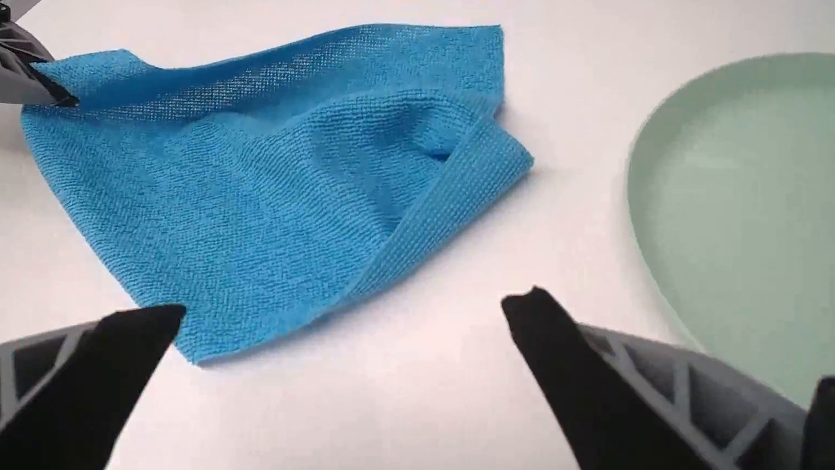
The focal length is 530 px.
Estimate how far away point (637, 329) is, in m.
0.171
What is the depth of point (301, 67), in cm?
30.8
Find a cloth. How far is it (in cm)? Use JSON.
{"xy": [262, 190], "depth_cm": 26.0}
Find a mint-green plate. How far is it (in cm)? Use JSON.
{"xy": [831, 216], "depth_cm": 17.5}
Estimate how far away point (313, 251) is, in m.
0.226
